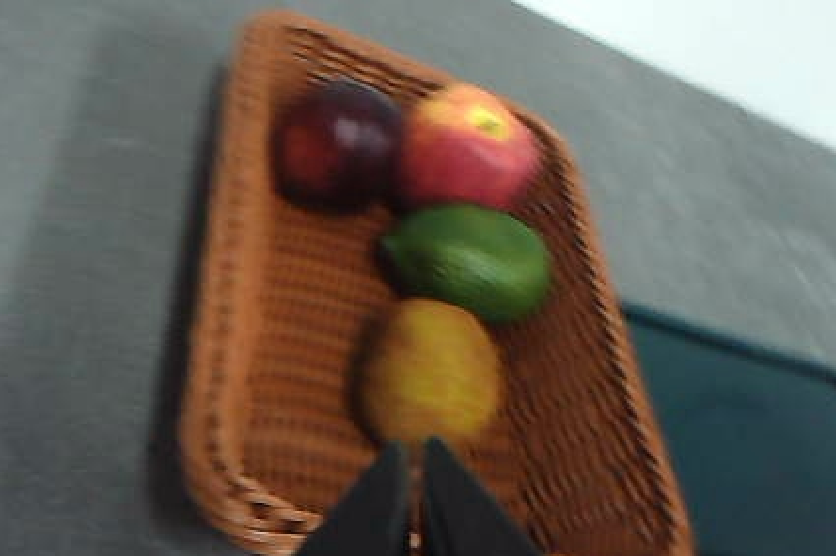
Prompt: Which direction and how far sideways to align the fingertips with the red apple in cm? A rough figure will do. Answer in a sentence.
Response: I'd say 2 cm to the right.

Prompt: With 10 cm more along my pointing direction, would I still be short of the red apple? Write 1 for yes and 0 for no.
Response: 1

